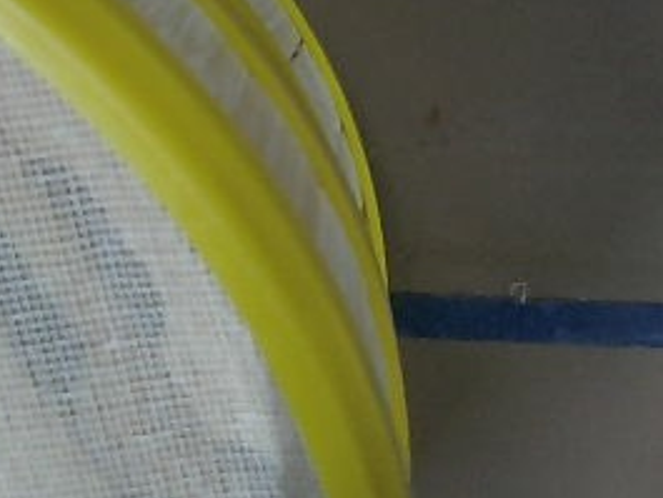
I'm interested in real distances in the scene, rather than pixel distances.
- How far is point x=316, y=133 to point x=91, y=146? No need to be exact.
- 3 centimetres
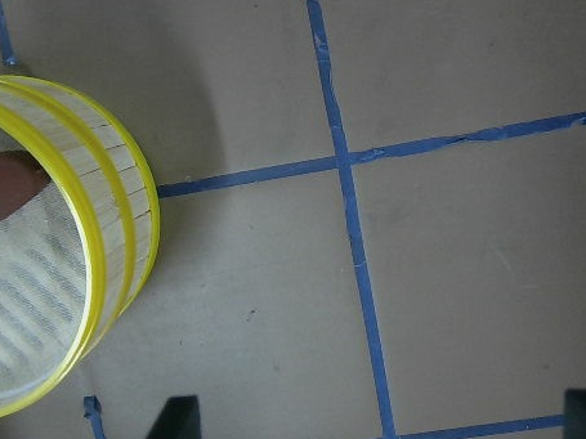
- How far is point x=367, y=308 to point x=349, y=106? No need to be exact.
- 16 centimetres
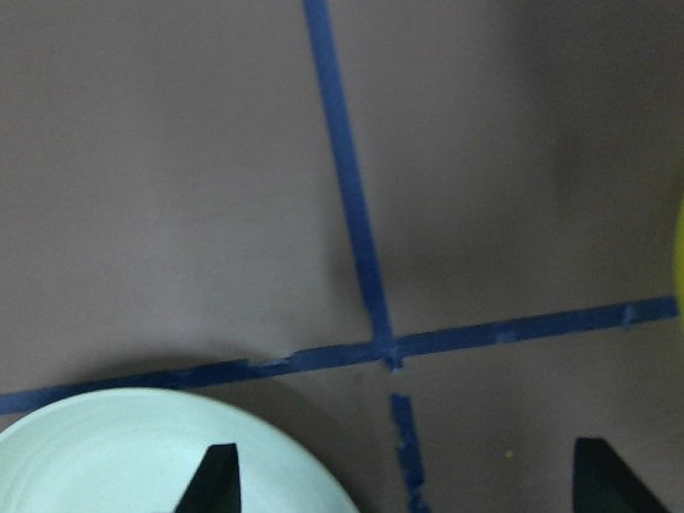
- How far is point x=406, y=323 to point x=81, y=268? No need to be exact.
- 15 centimetres
